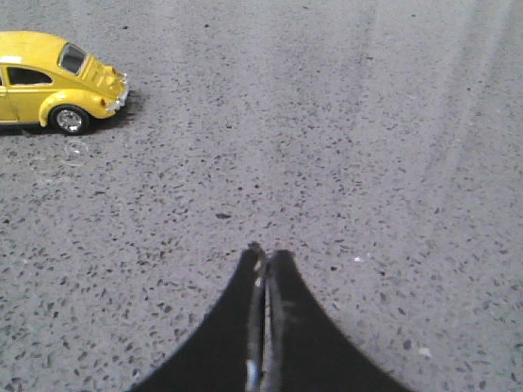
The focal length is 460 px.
Would moving the gripper 8.7 inches in its pointing direction leave it still before the yellow beetle located at [38, 79]?
(A) No (B) Yes
(A) No
up or down in the cam view to aim at the yellow beetle located at [38, 79]
(A) down (B) up
(B) up
am i left of the yellow beetle located at [38, 79]
(A) Yes (B) No
(B) No
